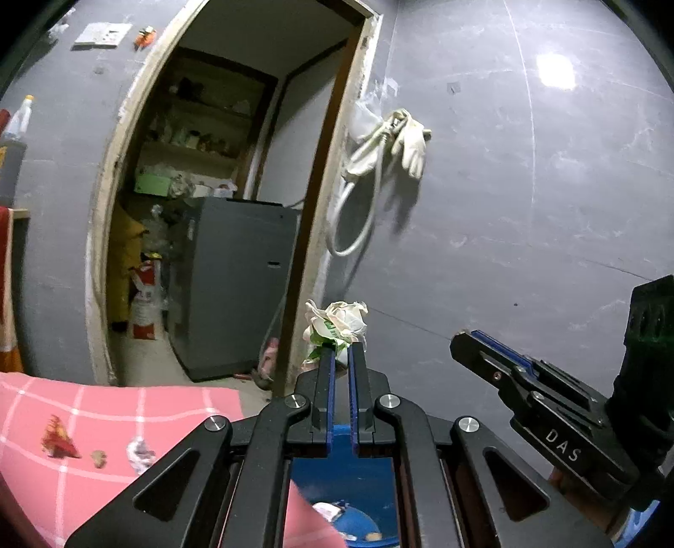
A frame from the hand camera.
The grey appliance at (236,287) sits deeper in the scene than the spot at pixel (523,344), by 22.7 inches.
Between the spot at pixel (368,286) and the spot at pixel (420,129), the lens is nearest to the spot at pixel (420,129).
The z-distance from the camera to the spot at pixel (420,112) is 29.0 inches.
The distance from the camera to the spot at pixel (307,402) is 3.0 inches.
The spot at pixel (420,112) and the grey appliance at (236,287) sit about 40.4 inches from each other.
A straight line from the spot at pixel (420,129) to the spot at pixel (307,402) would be 33.8 inches long.
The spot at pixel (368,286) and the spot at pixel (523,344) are 21.2 inches apart.
